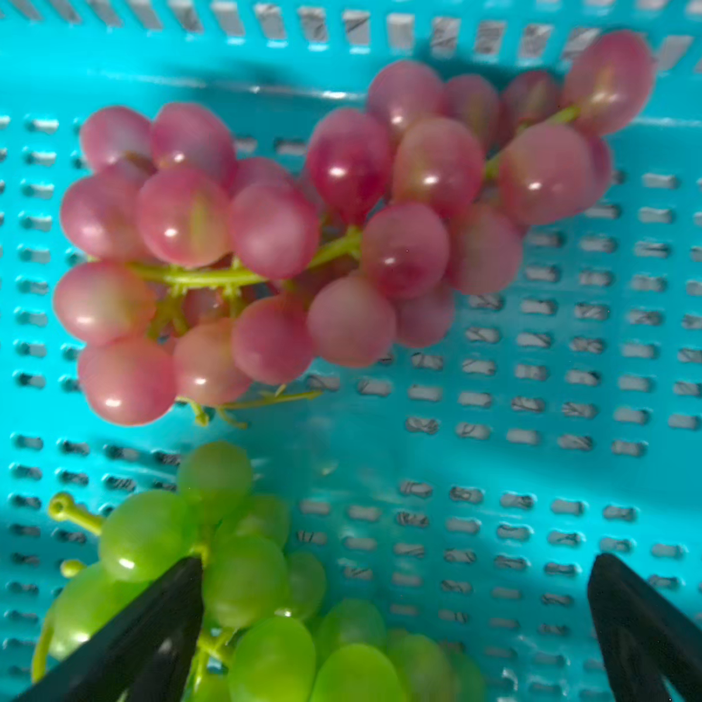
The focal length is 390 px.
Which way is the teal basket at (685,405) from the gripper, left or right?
right
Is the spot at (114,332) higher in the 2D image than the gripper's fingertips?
yes
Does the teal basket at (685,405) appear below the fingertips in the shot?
no
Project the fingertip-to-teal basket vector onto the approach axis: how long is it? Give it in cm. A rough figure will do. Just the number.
4
